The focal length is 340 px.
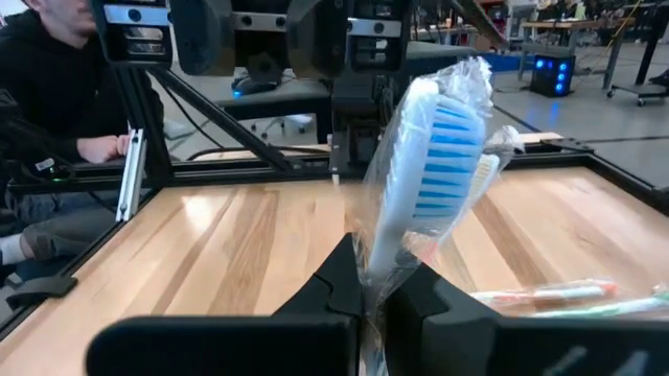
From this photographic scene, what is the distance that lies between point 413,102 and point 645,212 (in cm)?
52.2

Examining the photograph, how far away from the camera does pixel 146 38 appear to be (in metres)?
0.193

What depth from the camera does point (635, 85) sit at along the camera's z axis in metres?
3.851

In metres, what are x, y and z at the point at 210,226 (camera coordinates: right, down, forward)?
(-0.170, 0.051, 0.463)

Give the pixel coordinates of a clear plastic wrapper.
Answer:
[429,166]

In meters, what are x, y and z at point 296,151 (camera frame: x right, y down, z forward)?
(-0.077, -0.075, 0.685)

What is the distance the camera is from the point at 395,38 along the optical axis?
0.711 ft

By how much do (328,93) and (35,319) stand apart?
751 millimetres

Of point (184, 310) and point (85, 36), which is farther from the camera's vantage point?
point (85, 36)

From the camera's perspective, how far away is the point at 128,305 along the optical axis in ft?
1.105

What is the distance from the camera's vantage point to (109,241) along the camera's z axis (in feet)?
1.448

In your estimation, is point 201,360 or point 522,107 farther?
point 522,107

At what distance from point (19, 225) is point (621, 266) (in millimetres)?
1343

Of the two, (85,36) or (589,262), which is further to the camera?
(85,36)

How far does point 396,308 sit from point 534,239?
38.7cm

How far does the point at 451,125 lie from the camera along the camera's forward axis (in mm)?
67

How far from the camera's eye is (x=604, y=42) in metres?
4.551

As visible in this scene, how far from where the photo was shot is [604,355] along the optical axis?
35 mm
